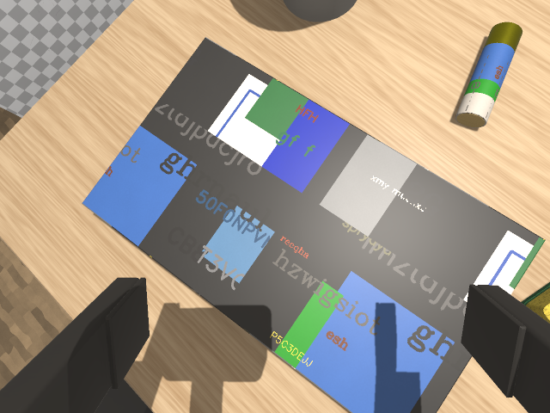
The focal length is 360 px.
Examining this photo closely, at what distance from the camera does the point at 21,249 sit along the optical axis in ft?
0.846

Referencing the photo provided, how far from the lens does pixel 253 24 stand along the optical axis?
0.265 metres

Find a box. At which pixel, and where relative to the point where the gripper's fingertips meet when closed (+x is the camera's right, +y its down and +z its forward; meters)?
(310, 233), offset (0.011, -0.017, 0.094)

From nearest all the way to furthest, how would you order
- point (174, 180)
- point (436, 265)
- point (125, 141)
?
point (436, 265) < point (174, 180) < point (125, 141)

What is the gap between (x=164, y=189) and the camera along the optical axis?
22.1cm

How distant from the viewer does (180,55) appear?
26.9 cm

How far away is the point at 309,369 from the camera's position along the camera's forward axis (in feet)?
0.638

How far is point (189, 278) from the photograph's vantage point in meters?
0.211

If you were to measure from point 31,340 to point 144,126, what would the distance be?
1125 mm

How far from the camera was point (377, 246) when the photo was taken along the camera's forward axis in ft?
0.659

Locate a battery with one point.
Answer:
(489, 75)

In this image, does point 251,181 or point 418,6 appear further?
point 418,6

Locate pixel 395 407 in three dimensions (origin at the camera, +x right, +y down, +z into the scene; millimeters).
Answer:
(62, 104, 187)

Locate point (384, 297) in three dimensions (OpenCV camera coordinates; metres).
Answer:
(0.060, 0.049, 0.196)

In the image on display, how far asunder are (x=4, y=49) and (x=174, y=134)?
0.477 metres

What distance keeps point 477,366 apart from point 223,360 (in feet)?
0.499

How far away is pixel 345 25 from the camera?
257mm

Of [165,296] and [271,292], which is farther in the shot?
[165,296]

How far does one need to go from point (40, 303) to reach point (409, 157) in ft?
3.888
